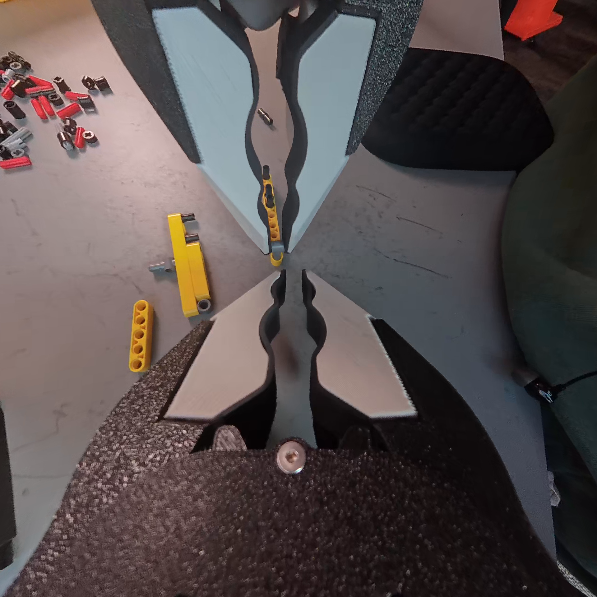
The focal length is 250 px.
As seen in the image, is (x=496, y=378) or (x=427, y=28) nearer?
(x=496, y=378)

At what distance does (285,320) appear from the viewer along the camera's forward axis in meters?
0.160

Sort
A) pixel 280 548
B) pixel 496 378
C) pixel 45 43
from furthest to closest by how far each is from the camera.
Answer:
pixel 45 43 → pixel 496 378 → pixel 280 548

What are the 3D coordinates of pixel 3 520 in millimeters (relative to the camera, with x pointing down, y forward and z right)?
(97, 110, -129)

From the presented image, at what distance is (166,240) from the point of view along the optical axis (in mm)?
166

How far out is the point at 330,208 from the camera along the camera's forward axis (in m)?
0.190

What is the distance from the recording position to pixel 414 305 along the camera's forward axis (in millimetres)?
174

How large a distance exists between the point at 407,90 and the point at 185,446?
287 millimetres

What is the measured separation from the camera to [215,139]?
0.305 ft

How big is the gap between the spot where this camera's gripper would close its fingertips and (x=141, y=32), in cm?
11.1

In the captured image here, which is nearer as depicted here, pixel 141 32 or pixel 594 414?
pixel 141 32

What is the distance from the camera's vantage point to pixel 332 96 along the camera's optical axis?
0.297ft

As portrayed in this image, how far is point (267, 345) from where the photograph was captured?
9.3 cm

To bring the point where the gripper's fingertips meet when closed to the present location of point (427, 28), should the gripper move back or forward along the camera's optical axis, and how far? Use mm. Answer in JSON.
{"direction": "forward", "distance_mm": 126}

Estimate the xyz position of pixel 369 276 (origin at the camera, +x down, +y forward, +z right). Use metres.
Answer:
(-0.015, 0.177, 0.050)

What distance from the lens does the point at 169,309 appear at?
6.00 inches

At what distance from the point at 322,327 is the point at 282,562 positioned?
6.6cm

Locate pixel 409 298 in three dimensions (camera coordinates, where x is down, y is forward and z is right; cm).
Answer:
(0.0, 17.5, 7.8)

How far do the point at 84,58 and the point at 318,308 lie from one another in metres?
0.289

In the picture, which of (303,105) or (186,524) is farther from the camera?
(303,105)

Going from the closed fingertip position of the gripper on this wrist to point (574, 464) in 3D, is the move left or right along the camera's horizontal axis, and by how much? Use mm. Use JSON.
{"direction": "right", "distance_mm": 161}

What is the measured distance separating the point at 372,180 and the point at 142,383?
8.14 inches

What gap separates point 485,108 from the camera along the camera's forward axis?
0.712 feet

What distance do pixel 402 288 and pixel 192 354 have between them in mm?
147

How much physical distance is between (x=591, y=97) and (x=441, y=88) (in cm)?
11.1

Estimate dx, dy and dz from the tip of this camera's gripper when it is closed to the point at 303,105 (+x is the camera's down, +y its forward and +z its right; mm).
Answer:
(-55, -62, 2)

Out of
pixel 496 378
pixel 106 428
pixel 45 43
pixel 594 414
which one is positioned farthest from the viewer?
pixel 45 43
